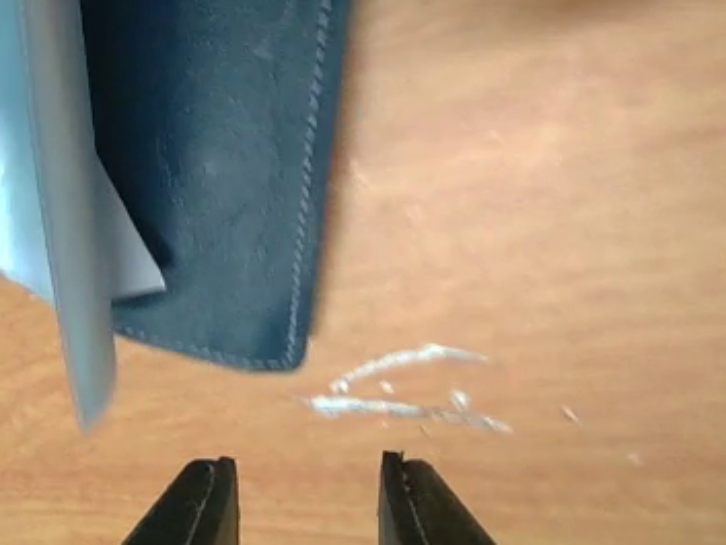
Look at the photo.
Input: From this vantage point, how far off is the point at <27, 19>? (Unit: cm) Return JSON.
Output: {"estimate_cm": 12.5}
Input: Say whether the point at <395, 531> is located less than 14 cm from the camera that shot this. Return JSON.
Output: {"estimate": true}
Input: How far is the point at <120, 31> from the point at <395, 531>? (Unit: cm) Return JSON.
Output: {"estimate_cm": 10.5}
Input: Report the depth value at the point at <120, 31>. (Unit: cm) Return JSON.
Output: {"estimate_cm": 14.4}
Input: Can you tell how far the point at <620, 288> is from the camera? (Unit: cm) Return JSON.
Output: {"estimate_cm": 15.4}
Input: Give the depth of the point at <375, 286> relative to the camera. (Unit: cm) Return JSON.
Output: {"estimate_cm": 16.8}
